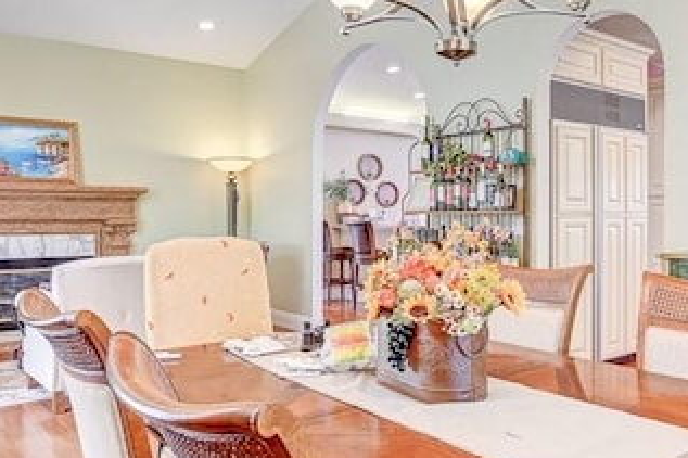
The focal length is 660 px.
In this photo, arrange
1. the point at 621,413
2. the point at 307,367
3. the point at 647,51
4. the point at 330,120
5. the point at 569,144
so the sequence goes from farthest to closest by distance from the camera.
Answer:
the point at 330,120 → the point at 647,51 → the point at 569,144 → the point at 307,367 → the point at 621,413

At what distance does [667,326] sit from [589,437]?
0.74m

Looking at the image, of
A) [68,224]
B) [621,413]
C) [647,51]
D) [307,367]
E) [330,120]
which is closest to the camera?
[621,413]

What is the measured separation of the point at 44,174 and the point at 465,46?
18.4ft

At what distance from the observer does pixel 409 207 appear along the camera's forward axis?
5.58m

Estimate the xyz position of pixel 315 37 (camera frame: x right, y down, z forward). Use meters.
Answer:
(-0.23, -1.80, 6.30)

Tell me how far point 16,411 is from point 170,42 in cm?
395

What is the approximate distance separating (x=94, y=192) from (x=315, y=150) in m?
2.25

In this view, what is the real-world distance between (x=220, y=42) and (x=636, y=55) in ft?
13.6

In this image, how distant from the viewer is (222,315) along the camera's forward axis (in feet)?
9.34

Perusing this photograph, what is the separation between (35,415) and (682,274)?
148 inches

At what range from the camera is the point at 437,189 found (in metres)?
4.80

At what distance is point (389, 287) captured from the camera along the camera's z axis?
1613 millimetres

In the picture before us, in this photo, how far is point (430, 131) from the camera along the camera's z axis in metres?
4.87

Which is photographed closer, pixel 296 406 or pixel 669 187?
pixel 296 406

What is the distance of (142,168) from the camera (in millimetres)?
7288

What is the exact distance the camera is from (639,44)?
5288mm

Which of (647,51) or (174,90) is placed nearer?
(647,51)

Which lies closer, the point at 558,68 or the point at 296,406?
the point at 296,406

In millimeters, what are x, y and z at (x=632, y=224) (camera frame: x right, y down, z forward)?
(2395, -37, 5163)

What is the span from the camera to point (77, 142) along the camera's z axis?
700cm

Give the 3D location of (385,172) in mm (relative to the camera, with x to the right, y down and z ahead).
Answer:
(724, -925, 10751)

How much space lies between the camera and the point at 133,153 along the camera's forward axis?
286 inches
